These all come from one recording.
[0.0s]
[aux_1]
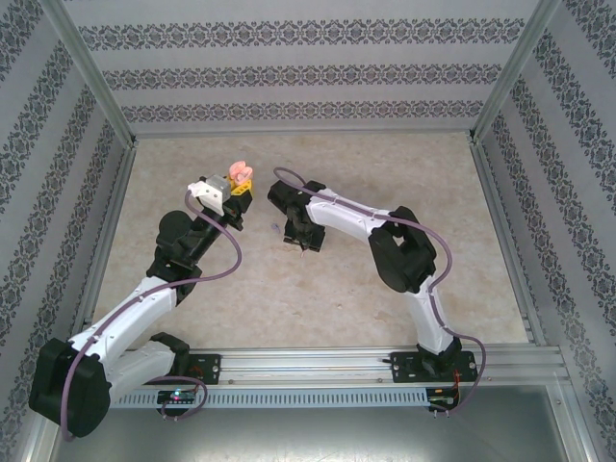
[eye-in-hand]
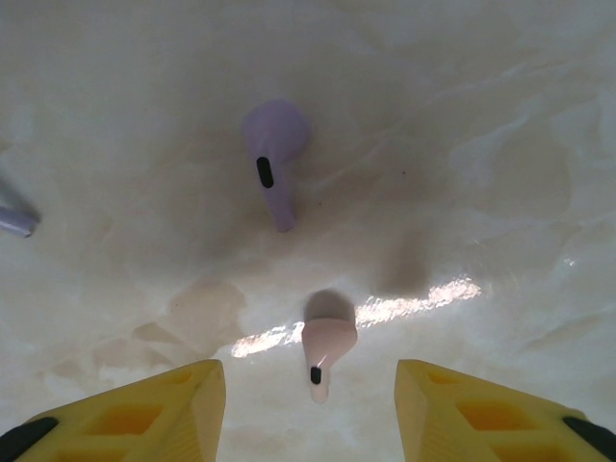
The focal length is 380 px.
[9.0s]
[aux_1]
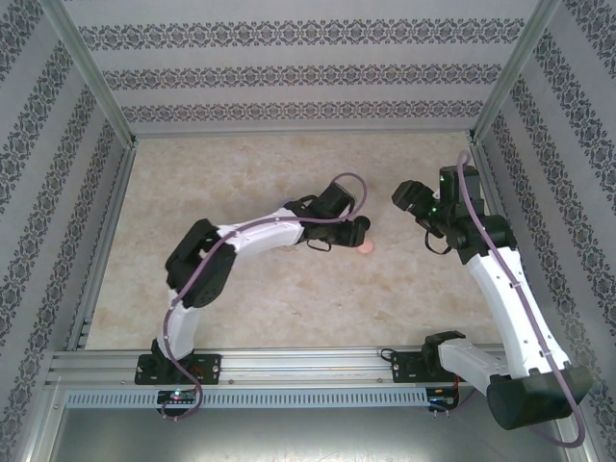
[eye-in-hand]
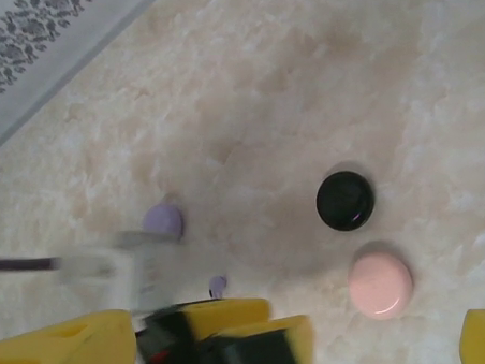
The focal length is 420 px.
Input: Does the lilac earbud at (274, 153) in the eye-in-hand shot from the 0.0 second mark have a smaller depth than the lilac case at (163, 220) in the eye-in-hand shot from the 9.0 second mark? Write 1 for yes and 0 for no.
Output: 1
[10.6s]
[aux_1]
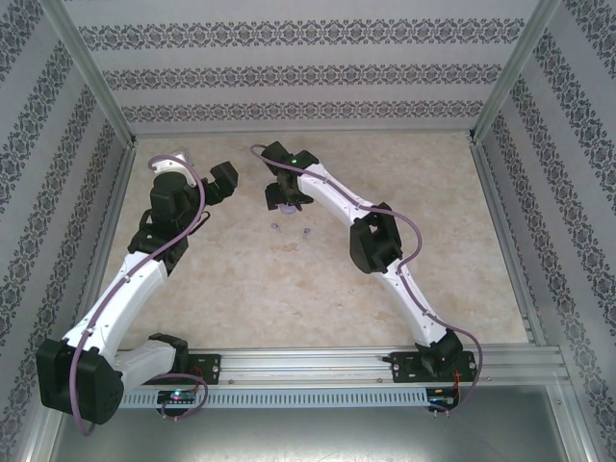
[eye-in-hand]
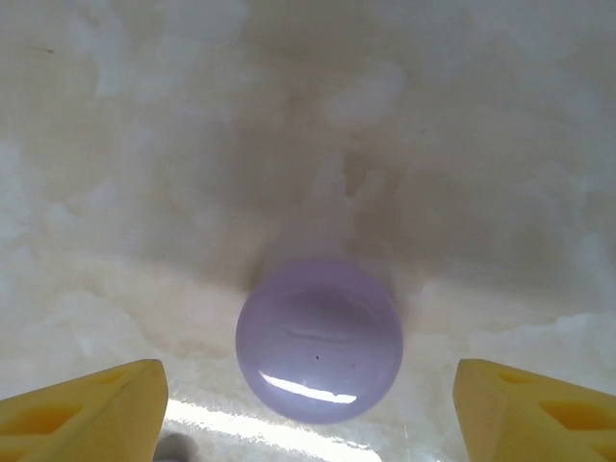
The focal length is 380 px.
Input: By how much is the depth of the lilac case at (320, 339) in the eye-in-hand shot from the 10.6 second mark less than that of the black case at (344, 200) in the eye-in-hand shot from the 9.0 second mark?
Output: 235 mm.
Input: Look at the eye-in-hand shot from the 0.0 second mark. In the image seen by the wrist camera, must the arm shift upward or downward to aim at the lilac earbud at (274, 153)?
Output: Up.
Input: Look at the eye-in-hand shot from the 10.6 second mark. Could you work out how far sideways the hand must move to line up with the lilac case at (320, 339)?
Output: 3 mm right.
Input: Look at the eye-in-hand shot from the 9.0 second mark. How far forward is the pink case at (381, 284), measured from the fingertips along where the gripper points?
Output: Approx. 175 mm.
